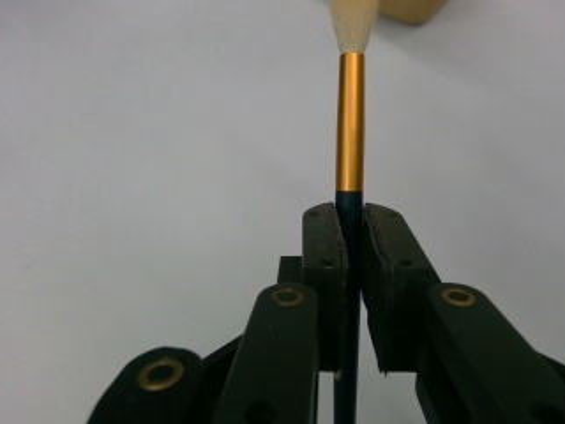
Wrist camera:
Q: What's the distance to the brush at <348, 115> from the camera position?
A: 8.2cm.
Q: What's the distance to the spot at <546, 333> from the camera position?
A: 15.8cm.
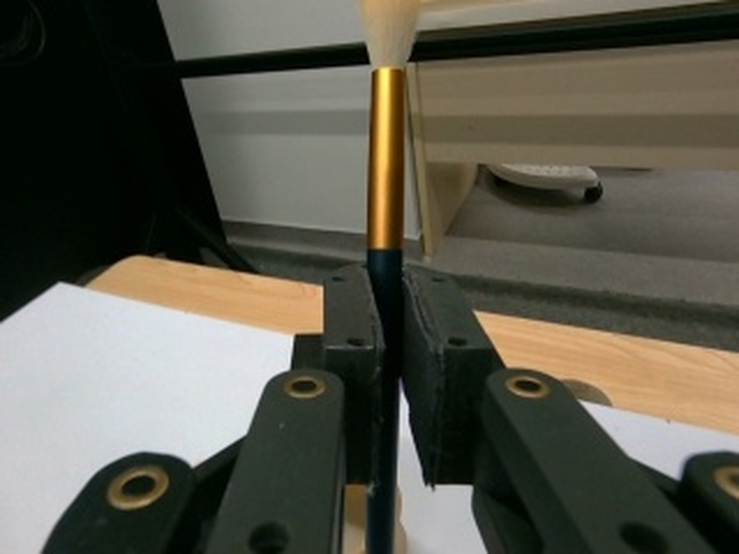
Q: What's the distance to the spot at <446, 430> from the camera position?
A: 7.8cm.
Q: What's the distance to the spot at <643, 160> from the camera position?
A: 124.9cm.
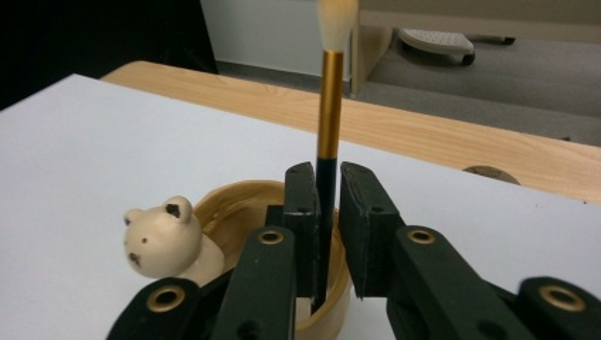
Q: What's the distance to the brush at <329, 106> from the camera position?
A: 8.4cm.
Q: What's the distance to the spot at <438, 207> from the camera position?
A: 21.9cm.
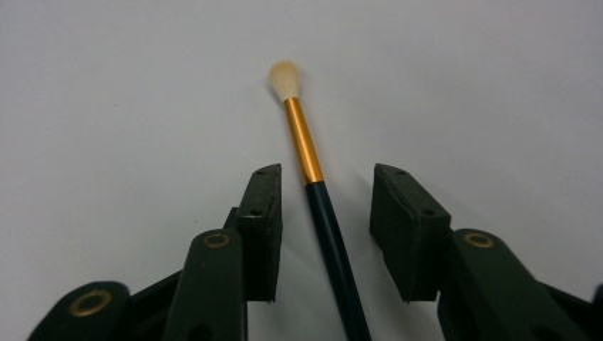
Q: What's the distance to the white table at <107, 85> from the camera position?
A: 12.9cm.
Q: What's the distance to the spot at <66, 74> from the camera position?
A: 13.2cm.
